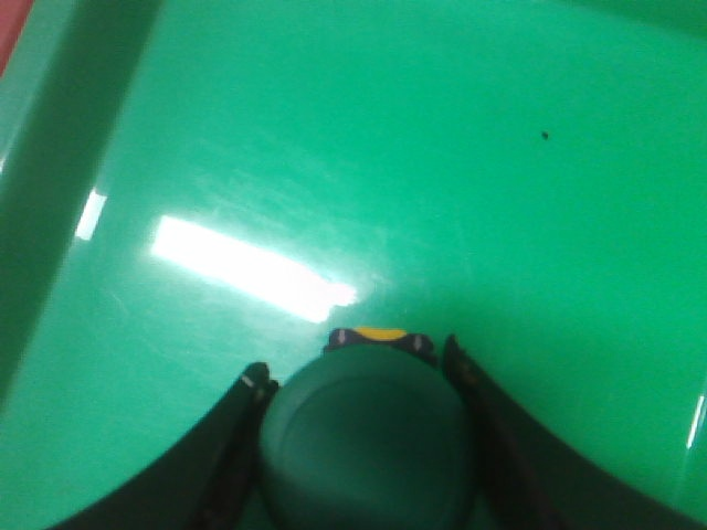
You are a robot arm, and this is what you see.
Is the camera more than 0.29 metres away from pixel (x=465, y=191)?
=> no
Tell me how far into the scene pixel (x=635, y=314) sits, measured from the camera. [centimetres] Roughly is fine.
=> Estimated at 18 centimetres.
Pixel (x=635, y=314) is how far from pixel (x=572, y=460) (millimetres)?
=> I'd say 120 millimetres.
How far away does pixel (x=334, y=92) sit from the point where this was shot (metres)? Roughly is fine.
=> It's roughly 0.19 metres from the lens.
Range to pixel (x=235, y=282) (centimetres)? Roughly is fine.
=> Roughly 19 centimetres from the viewpoint.
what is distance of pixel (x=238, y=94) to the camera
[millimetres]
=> I'd say 195 millimetres.
